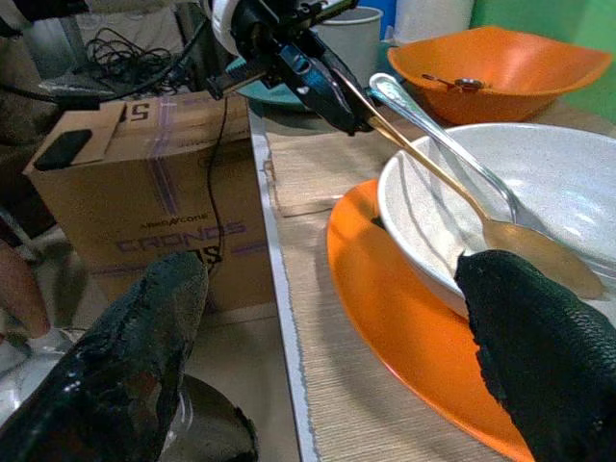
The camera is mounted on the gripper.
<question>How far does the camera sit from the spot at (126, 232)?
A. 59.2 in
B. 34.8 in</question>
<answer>B</answer>
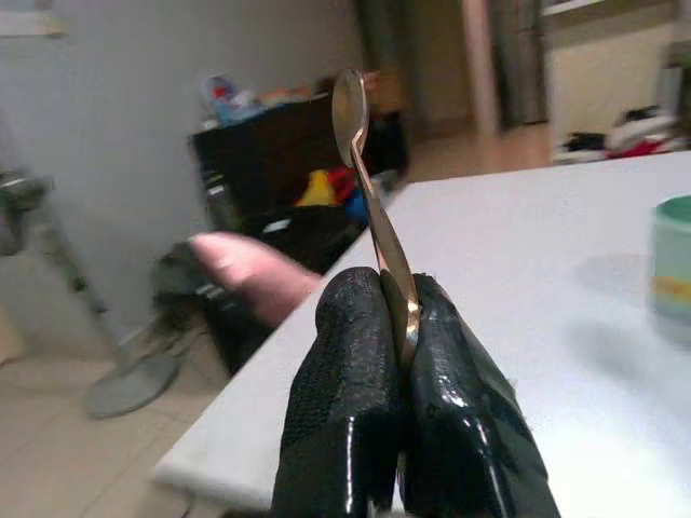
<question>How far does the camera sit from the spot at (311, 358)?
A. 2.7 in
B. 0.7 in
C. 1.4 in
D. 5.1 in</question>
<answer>A</answer>
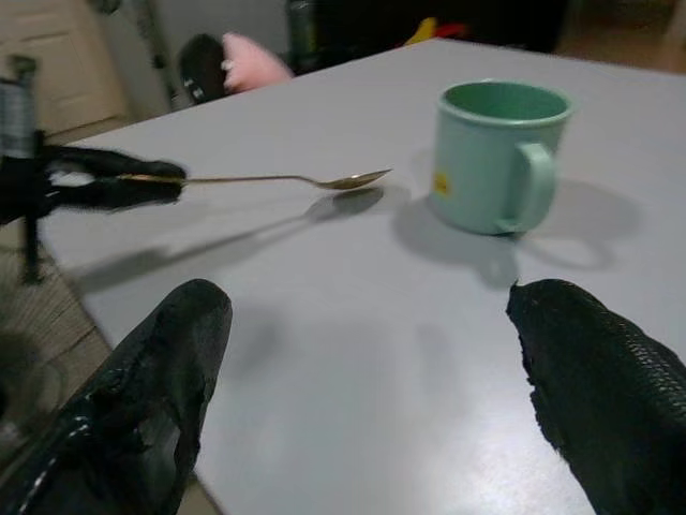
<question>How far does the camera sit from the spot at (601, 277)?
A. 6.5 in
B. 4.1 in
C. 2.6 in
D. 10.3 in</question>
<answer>D</answer>
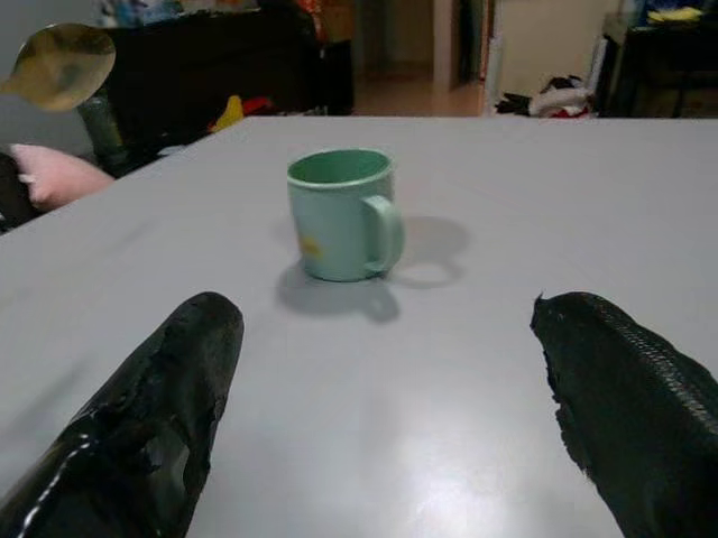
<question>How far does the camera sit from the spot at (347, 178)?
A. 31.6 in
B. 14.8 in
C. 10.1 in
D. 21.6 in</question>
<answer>B</answer>
